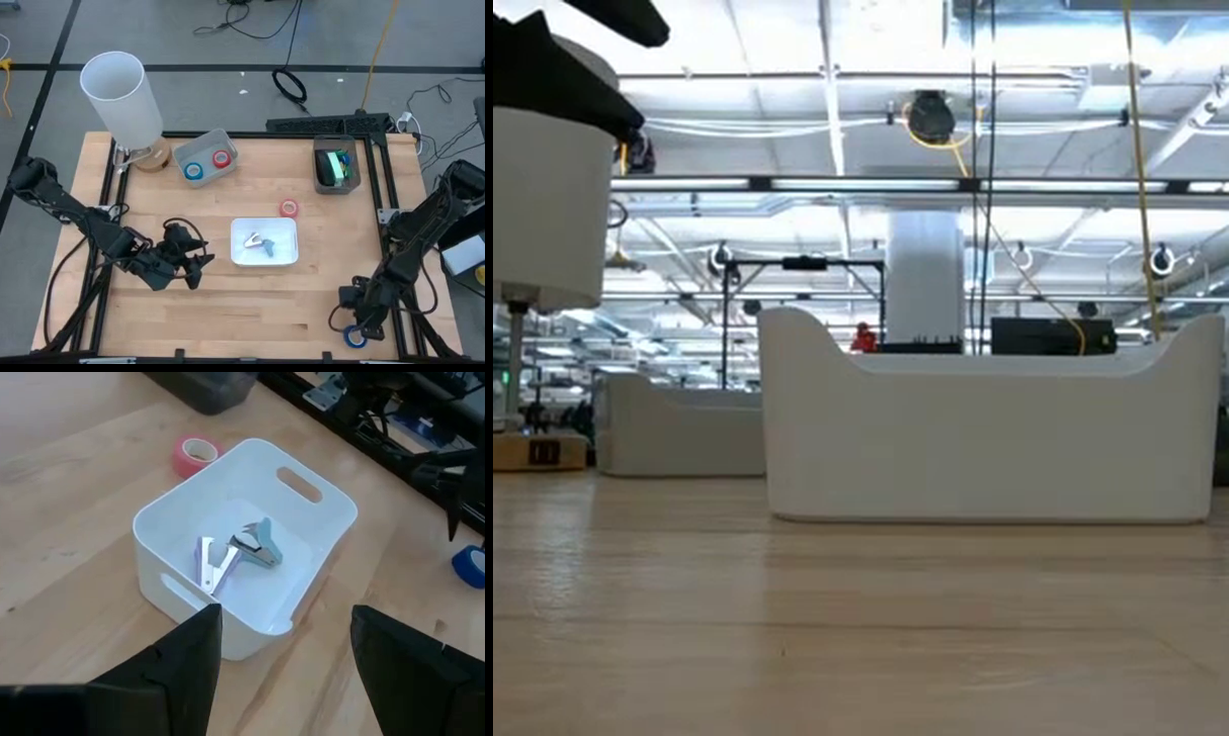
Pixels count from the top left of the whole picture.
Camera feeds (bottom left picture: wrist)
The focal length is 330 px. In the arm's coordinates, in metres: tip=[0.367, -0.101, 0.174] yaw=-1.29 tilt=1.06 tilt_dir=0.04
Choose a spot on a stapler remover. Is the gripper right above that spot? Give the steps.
Stapler remover: at (247, 551)
Spot straight below the gripper: (173, 721)
Error right in the picture ≈ 0.045 m
Error up in the picture ≈ 0.158 m
Picture right, in the arm's axes = (cos(yaw), sin(yaw)) = (cos(-1.29), sin(-1.29)) = (0.277, -0.961)
Picture up, in the arm's axes = (-sin(yaw), cos(yaw)) = (0.961, 0.277)
Move = error right × picture right + error up × picture up = 0.045 × (0.277, -0.961) + 0.158 × (0.961, 0.277) = (0.164, 0.001) m
New position = tip + move = (0.367, -0.101) + (0.164, 0.001) = (0.531, -0.100) m
Distance to move = √(0.164² + 0.001²) = 0.164 m
Lined up (within 0.02 m)? 0.164 ≥ 0.02, so no
